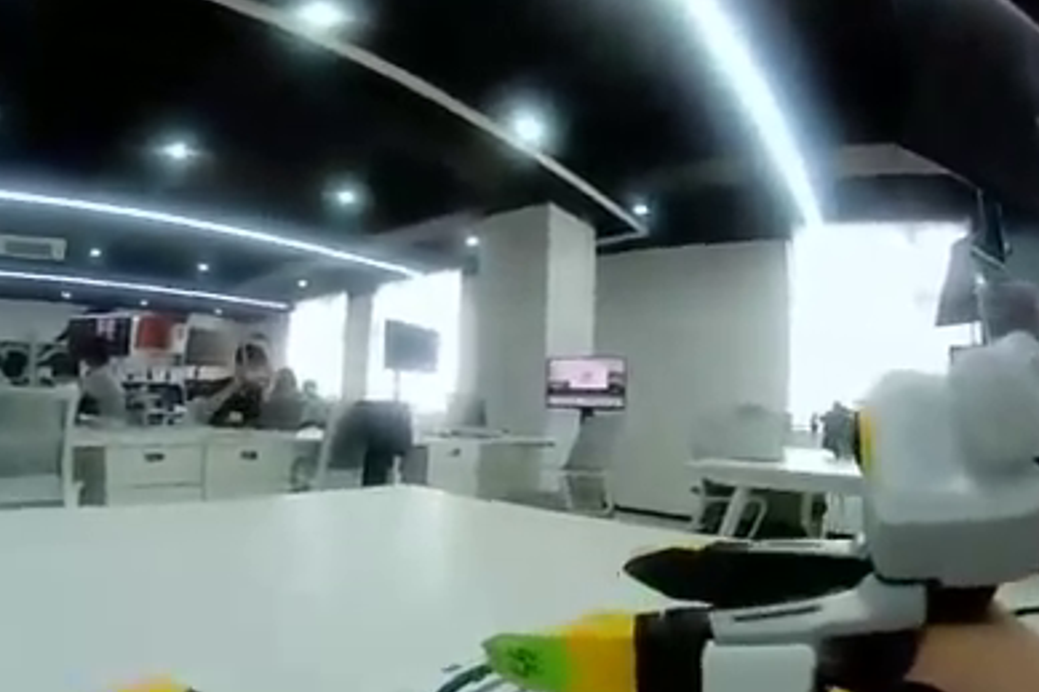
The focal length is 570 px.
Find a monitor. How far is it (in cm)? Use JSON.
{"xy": [575, 383], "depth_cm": 408.4}
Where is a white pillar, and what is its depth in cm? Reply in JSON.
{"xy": [540, 249], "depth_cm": 423.3}
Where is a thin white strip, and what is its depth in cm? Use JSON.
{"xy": [361, 57], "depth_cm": 231.7}
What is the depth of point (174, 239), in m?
4.996
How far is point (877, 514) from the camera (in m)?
0.136
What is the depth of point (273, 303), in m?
6.328
